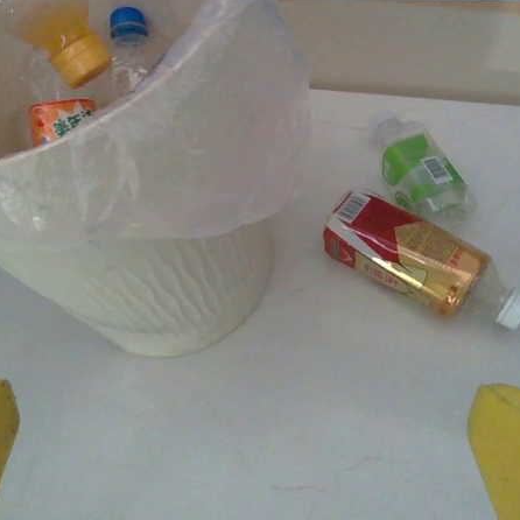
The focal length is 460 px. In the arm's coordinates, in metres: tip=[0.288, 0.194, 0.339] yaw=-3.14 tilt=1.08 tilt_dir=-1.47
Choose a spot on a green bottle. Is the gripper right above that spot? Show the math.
Green bottle: pixel (426, 184)
Going straight down, the gripper lands at: (315, 516)
Gap right in the image ≈ 0.131 m
Gap up in the image ≈ 0.271 m
Image right, in the arm's axes = (cos(yaw), sin(yaw)) = (cos(-3.14), sin(-3.14)) = (-1.000, -0.002)
Image up, in the arm's axes = (-sin(yaw), cos(yaw)) = (0.002, -1.000)
Move = gap right × image right + gap up × image up = 0.131 × (-1.000, -0.002) + 0.271 × (0.002, -1.000) = (-0.130, -0.271) m
Goal = tip + move = (0.288, 0.194) + (-0.130, -0.271) = (0.158, -0.077) m
Distance to move = √((-0.130)² + (-0.271)²) = 0.301 m
Lined up (within 0.02 m)? 0.301 ≥ 0.02, so no
